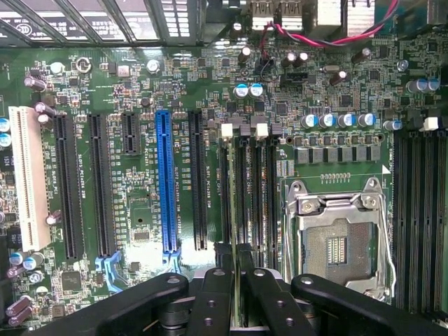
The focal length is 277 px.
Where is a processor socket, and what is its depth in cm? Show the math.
Position in the image: (337, 237)
Edge pixels: (286, 242), (388, 238)
Size in pixels = sqrt((388 - 286)^2 + (242 - 238)^2) = 102 px
True size: about 7.5 cm
Distance = focal length * true size / size in pixels = 277 * 7.5 / 102 = 20.4 cm
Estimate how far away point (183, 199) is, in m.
0.184
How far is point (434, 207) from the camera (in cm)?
20.0
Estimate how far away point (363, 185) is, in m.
0.195
